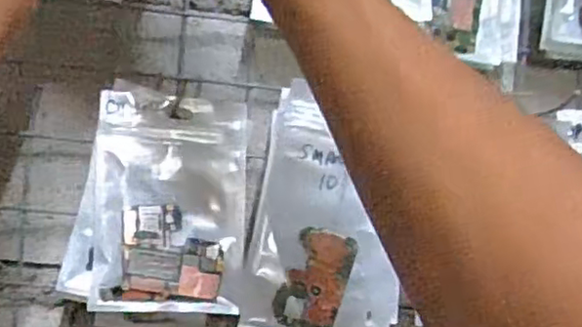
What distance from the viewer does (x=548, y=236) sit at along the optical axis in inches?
8.50

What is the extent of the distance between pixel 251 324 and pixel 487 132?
0.800 feet

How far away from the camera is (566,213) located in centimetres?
21.8

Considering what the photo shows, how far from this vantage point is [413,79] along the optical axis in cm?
25.7

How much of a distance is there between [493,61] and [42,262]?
0.374 m

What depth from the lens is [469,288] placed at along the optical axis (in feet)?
0.763

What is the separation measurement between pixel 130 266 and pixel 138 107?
4.46 inches

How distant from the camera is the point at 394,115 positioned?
0.255m

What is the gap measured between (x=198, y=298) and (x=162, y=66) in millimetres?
182

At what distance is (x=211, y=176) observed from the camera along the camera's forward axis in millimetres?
465

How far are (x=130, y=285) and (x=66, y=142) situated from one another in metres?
0.136

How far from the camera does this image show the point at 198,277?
17.59 inches

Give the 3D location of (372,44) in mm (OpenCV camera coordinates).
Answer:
(32, -48, 268)

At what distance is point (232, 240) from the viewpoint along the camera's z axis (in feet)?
1.511

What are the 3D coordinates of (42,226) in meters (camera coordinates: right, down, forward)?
(-0.193, 0.049, 0.493)

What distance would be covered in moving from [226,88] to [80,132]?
4.67 inches

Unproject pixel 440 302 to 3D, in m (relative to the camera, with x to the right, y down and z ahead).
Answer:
(0.055, 0.052, 0.244)

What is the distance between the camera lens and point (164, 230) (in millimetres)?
448
